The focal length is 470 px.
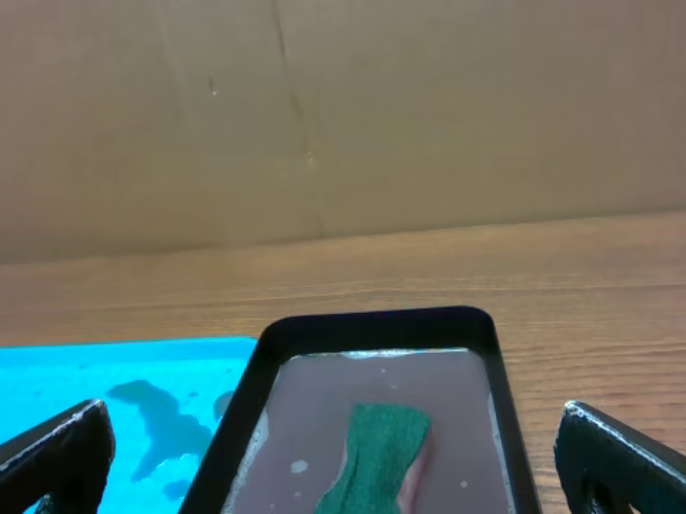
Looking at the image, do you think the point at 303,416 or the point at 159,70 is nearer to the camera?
the point at 303,416

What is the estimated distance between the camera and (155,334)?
0.50m

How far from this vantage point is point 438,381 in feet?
1.17

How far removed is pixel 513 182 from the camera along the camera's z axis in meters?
0.58

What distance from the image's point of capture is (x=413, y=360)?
0.38m

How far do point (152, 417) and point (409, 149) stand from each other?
0.41 meters

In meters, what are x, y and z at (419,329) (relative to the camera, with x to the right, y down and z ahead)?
(0.064, 0.060, 0.389)

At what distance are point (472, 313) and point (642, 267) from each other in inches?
8.48

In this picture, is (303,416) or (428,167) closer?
(303,416)

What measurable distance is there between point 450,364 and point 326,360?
10.5 cm

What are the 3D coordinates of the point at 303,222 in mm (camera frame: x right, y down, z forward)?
(-56, -50, 656)

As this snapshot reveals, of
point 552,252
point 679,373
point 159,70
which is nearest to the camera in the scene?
point 679,373

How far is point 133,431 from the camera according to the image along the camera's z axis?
0.36 m

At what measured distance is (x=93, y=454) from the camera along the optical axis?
3.44 inches

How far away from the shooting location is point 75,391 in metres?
0.42

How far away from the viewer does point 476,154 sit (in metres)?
0.57

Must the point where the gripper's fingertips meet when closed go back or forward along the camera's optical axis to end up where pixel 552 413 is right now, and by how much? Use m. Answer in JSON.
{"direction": "forward", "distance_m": 0.223}

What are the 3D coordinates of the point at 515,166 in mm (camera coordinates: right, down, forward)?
(210, -111, 568)

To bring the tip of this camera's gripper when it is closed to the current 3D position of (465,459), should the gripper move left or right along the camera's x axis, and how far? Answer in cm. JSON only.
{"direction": "right", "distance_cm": 7.9}

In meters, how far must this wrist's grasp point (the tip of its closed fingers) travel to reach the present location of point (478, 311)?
0.29

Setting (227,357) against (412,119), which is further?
(412,119)

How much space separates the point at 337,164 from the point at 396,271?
0.17 m

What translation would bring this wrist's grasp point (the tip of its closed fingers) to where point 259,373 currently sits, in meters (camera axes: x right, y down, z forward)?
(-0.065, 0.059, 0.276)

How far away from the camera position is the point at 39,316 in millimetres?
585

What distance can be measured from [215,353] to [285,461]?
157 millimetres

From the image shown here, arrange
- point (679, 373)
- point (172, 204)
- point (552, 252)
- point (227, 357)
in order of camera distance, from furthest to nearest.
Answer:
point (172, 204) → point (552, 252) → point (227, 357) → point (679, 373)
